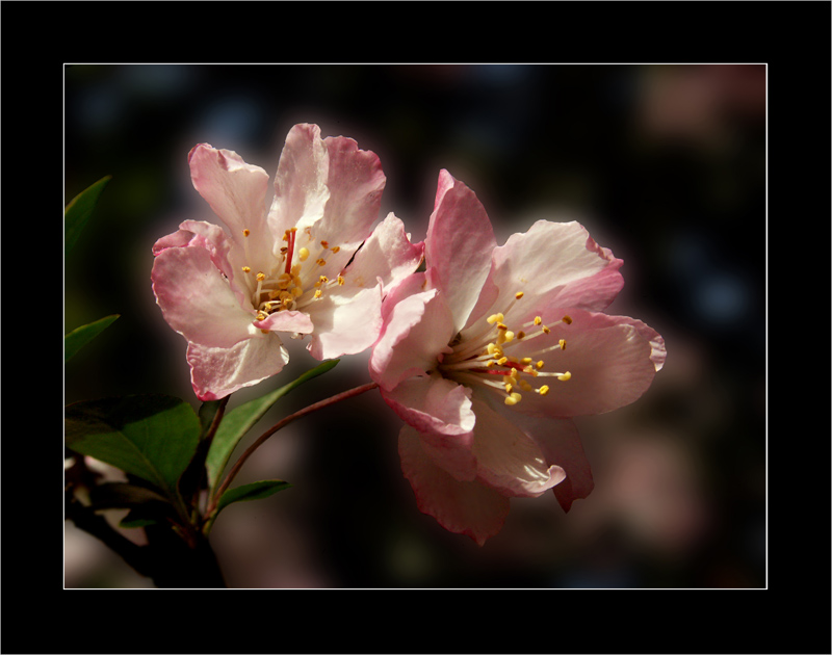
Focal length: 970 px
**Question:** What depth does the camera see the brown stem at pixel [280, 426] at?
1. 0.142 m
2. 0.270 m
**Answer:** 1.

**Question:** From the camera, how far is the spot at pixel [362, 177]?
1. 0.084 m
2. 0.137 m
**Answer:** 2.

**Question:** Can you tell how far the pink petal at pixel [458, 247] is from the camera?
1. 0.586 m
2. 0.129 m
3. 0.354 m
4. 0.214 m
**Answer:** 2.

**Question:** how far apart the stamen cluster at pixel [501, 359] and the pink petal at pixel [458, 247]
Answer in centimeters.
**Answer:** 1.6 cm

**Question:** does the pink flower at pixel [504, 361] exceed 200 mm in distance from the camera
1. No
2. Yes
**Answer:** 1.

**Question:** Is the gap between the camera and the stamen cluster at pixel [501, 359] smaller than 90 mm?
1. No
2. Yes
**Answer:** 1.

